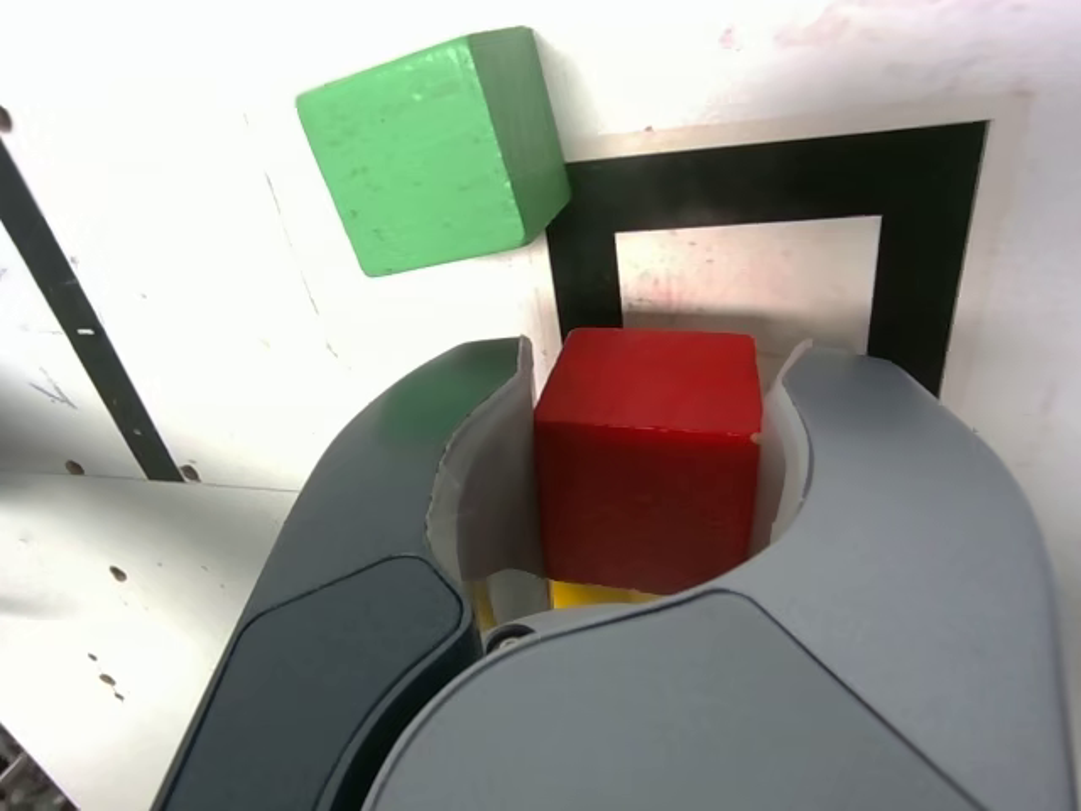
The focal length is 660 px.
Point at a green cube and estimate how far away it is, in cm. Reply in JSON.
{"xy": [436, 142], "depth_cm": 12.6}
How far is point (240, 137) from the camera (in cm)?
18.2
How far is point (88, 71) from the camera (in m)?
0.18
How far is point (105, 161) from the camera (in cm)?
19.8
